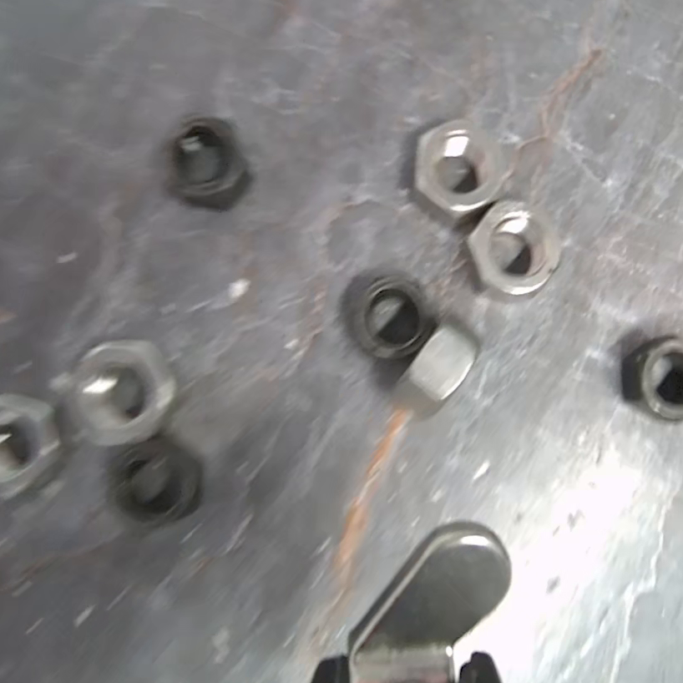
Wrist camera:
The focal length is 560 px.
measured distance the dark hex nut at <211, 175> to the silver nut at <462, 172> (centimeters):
7
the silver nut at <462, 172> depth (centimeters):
16
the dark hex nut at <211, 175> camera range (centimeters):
16
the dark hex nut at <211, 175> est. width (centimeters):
2
